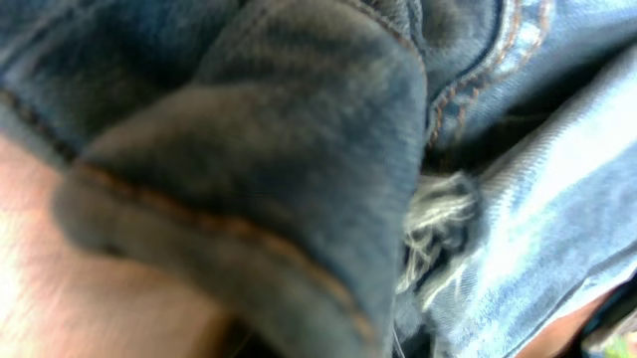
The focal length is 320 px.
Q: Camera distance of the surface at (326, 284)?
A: 8.5 centimeters
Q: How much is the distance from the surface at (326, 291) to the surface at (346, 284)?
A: 0.7 centimeters
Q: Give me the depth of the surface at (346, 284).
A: 8.9 centimeters
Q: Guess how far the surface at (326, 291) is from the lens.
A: 8.5 centimeters
